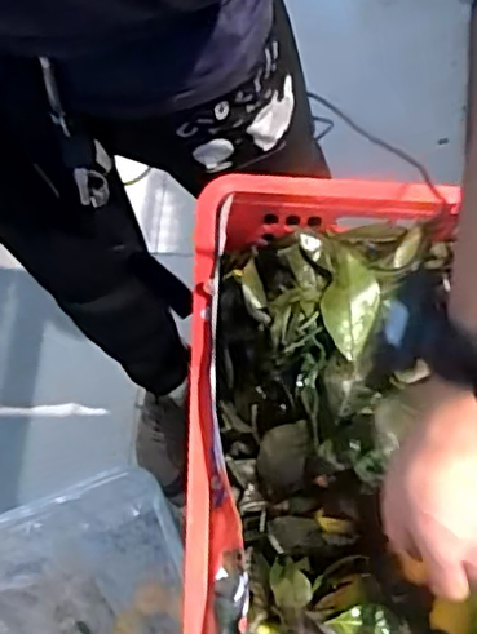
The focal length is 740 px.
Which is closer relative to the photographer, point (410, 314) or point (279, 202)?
point (410, 314)

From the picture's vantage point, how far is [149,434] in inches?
50.85

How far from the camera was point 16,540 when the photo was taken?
1049 millimetres

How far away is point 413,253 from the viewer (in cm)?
70.2

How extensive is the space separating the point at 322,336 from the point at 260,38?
0.818 feet

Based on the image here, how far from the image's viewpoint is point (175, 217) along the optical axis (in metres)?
1.501

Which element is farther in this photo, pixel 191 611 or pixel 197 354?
pixel 197 354

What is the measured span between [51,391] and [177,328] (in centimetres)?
33.5

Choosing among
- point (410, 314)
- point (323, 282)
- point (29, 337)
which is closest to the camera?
point (410, 314)

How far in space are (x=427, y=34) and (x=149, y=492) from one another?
1139mm

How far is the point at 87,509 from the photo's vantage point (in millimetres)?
1001

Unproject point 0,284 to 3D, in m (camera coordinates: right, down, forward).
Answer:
(-0.456, -0.055, 1.455)

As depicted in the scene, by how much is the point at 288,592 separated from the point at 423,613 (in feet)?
0.405

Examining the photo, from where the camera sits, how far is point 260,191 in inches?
26.16

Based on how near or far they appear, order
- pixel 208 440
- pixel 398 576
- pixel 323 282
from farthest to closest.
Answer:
pixel 323 282
pixel 398 576
pixel 208 440

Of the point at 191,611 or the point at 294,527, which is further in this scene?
the point at 294,527

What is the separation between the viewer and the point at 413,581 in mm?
634

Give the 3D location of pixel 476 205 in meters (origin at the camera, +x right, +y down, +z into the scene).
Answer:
(0.138, -0.062, 0.439)

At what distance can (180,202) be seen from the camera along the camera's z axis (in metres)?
1.514

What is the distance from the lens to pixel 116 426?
1.340 metres

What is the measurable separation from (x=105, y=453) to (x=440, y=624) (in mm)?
822

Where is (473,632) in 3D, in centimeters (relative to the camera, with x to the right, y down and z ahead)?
(21.0, 28.0, 61.6)

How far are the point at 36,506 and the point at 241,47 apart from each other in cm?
67.7
